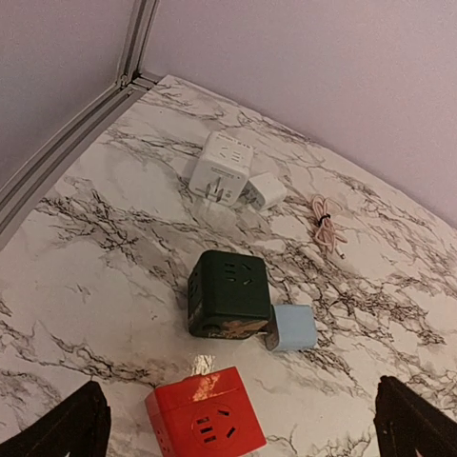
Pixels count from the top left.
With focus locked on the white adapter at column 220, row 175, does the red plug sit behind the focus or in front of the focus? in front of the focus
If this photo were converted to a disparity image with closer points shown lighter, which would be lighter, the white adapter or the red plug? the red plug
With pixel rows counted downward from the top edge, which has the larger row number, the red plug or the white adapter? the red plug
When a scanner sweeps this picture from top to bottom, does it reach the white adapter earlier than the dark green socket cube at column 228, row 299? yes
